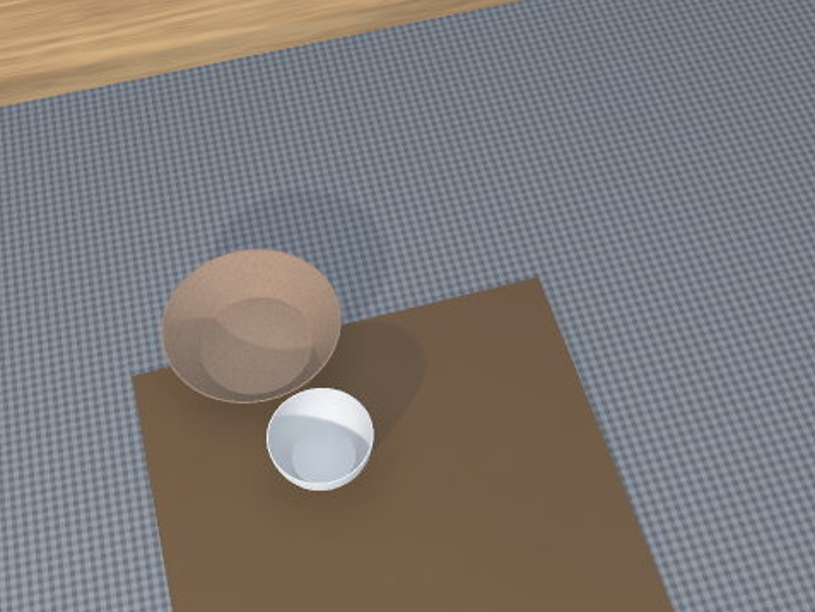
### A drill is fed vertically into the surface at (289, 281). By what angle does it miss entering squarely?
Approximately 53°.

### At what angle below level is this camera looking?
Approximately 57°.

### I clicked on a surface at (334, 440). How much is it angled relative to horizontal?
Approximately 1°.

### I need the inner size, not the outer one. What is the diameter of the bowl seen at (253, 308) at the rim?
Approximately 6 inches.

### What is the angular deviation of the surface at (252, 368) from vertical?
Approximately 90°.

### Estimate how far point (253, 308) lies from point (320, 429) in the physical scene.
Approximately 5 inches.

